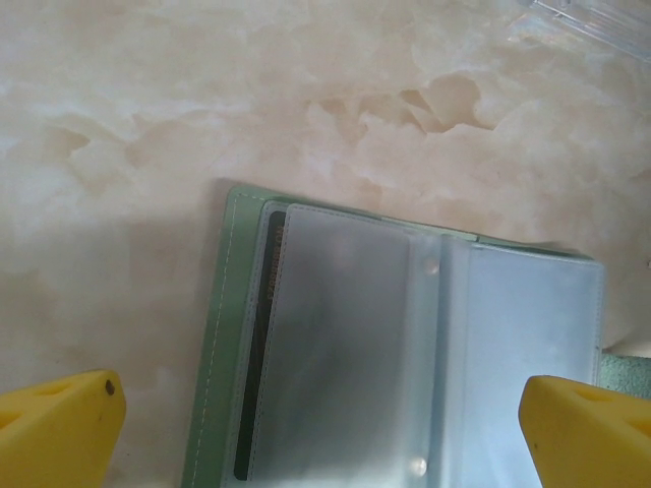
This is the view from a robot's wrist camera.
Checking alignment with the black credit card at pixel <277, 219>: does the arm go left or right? Left.
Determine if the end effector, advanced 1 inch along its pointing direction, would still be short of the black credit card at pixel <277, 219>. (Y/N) Y.
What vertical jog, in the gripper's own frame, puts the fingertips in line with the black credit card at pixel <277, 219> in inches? 0.8 inches up.
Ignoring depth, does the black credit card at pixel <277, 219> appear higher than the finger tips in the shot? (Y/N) Y.
